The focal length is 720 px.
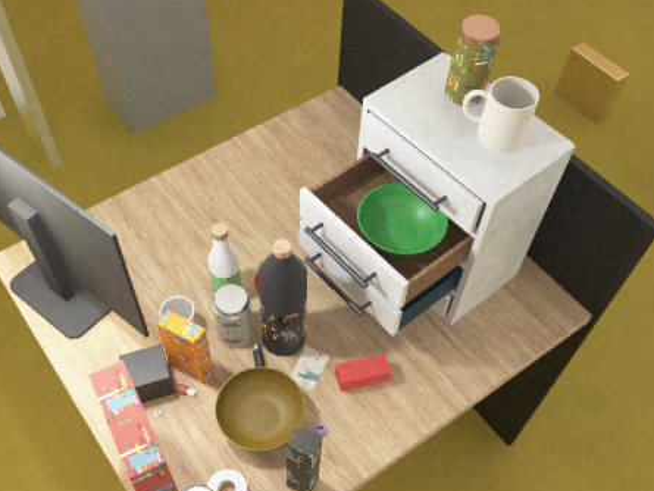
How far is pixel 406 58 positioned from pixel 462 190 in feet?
1.749

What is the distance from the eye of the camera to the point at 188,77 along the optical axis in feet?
9.117

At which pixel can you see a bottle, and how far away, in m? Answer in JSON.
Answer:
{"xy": [282, 300], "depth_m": 1.262}

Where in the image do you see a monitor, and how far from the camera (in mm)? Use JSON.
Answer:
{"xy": [46, 234], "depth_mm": 1319}

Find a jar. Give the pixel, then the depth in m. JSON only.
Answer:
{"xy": [232, 316], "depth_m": 1.343}

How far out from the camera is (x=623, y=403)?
86.35 inches

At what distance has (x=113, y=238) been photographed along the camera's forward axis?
110.6 cm

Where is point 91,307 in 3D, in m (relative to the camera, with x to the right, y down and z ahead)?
(-0.489, 0.130, 1.468)

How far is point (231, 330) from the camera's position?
1.373 meters

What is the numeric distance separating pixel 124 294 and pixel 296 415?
0.389 m

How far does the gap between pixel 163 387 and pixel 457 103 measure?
0.751 meters

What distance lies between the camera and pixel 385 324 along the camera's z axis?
133.9 centimetres

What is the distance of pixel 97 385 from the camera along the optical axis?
3.533ft

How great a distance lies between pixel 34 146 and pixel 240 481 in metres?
1.948

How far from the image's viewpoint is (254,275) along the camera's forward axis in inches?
60.86

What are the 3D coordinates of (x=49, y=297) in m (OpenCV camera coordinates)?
(-0.583, 0.110, 1.479)

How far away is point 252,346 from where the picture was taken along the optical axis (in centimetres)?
144.1
